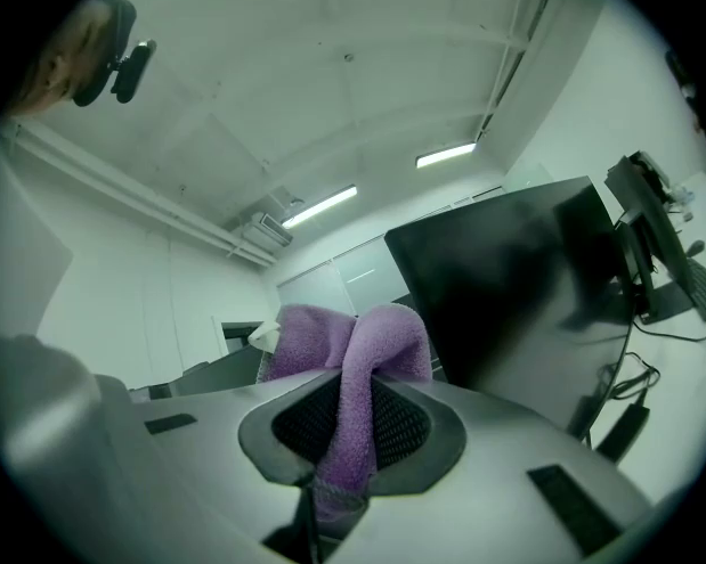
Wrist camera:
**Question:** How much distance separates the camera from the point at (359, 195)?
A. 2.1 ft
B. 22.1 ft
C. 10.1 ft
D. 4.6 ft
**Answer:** C

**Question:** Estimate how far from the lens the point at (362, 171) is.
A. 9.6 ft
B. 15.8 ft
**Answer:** A

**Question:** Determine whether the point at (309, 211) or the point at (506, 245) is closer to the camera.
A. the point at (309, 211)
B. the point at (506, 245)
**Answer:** B

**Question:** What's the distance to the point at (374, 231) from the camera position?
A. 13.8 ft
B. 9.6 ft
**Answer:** B

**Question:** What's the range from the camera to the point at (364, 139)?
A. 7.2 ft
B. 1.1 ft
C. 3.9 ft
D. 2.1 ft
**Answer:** A

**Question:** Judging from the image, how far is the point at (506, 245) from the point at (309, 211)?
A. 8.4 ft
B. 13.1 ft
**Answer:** A

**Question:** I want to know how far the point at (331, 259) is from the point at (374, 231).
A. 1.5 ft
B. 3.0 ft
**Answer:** B

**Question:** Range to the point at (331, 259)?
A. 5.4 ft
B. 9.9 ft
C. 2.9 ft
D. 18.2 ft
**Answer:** B

